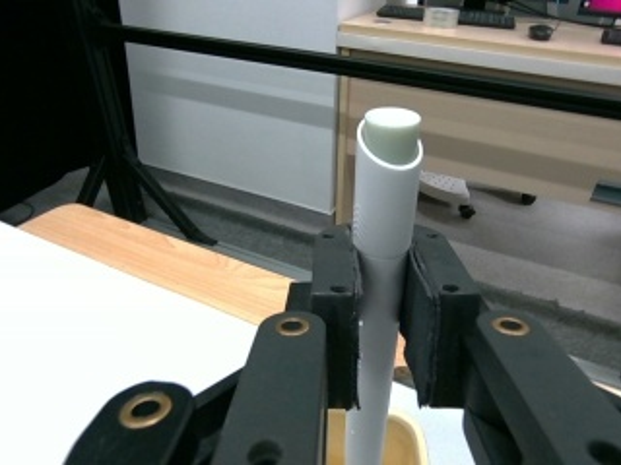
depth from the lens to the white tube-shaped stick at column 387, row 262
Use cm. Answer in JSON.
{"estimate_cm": 9.2}
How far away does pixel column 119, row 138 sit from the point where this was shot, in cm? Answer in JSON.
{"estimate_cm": 149.8}
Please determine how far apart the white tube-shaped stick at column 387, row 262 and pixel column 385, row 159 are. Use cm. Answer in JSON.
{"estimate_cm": 2.4}
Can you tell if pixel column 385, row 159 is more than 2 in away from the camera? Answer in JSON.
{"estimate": true}
